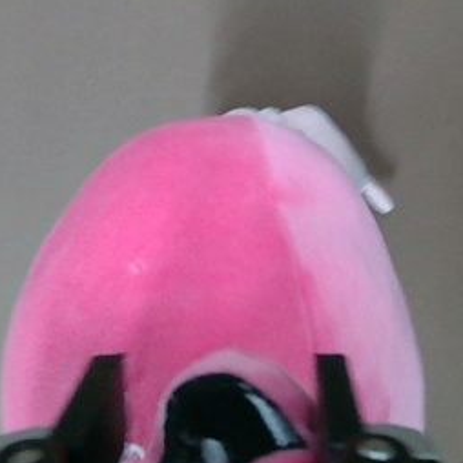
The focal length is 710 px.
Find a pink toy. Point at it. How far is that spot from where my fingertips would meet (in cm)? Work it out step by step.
Where the fingertips would meet: at (216, 389), depth ≈ 16.4 cm
Pink toy: at (219, 257), depth ≈ 16.8 cm
Forward = object depth − fingertip depth = 16.8 − 16.4 = 0.4 cm
Right of the fingertips ≈ 0.0 cm
Down from the fingertips ≈ -3.0 cm
Distance = √(forward² + right² + down²) = √(0.4² + 0.0² + (-3.0)²) = 3.0 cm
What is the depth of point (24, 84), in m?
0.543
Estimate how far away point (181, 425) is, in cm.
14.2
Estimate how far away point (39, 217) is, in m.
0.577
